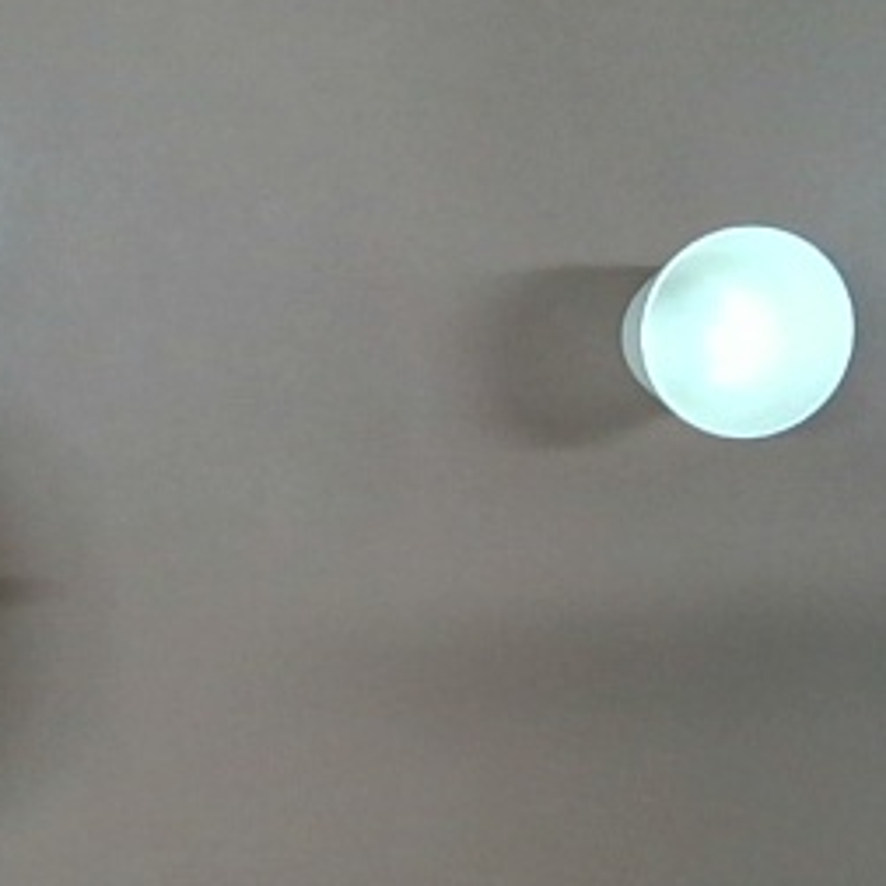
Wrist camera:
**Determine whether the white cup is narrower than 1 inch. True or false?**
False.

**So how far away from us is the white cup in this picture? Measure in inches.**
Roughly 19.6 inches.

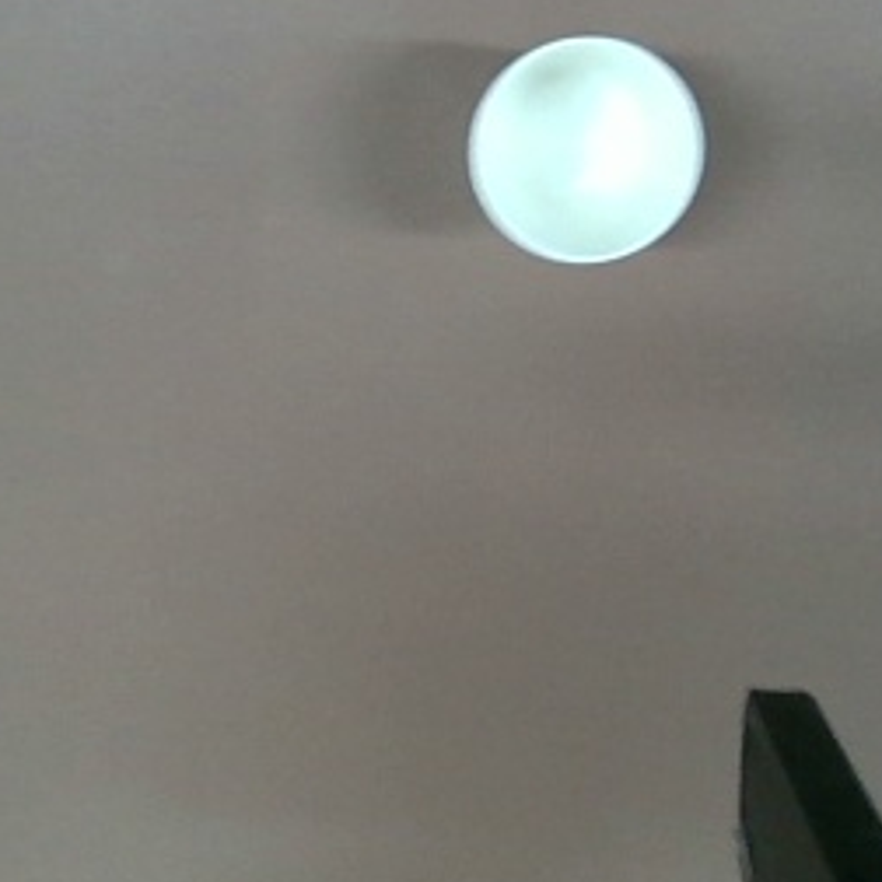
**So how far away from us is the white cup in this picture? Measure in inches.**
Roughly 18.2 inches.

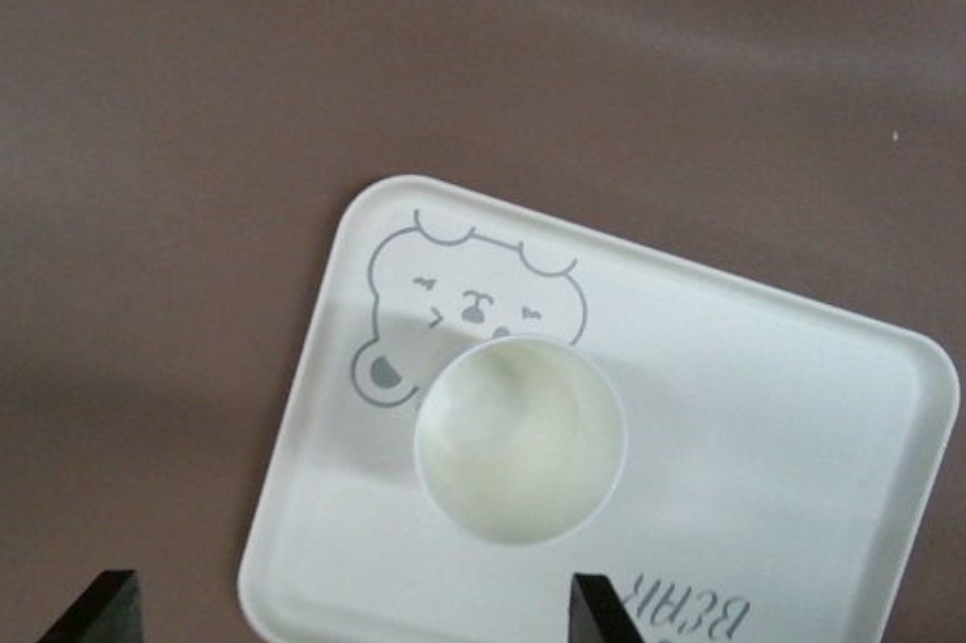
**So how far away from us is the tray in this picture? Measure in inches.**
Roughly 13.7 inches.

